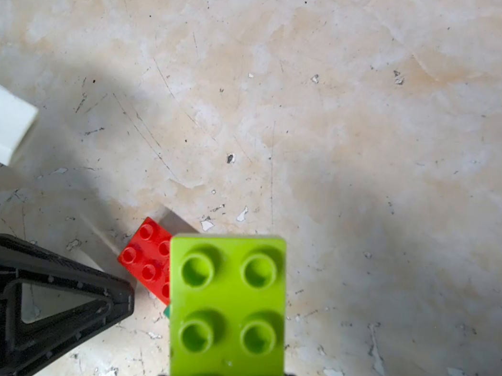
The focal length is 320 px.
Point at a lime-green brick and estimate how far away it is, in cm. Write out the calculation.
Location: (226, 272)
Endpoints: (170, 360), (283, 361)
Size in pixels = √((283 - 170)² + (361 - 360)²) = 113 px
Physical size ≈ 3.0 cm
Distance = focal length · physical size / size in pixels = 320 · 3.0 / 113 = 8.5 cm
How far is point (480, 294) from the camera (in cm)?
17.6
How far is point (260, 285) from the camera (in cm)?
8.3
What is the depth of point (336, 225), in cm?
19.7
